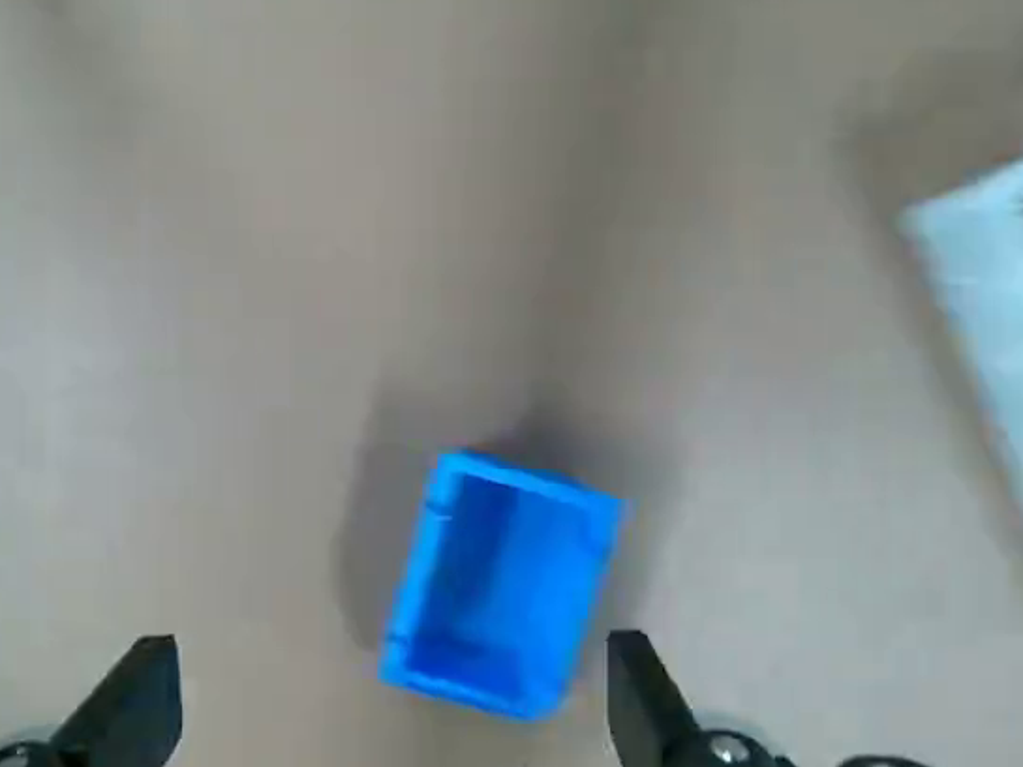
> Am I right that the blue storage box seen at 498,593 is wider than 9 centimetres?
yes
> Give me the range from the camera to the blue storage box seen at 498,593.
Its depth is about 526 millimetres.
